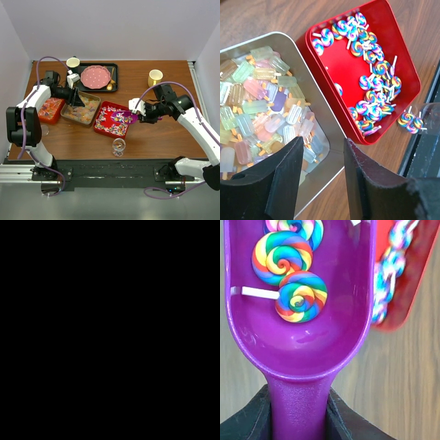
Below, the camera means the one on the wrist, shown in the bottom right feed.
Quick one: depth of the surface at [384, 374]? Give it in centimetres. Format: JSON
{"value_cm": 36.5}
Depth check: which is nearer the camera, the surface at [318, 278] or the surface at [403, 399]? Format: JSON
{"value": "surface at [318, 278]"}
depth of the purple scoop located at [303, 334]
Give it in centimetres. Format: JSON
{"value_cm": 12.5}
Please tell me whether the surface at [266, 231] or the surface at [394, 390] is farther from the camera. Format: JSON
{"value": "surface at [394, 390]"}
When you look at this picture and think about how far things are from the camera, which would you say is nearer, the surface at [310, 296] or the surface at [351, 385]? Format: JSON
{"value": "surface at [310, 296]"}
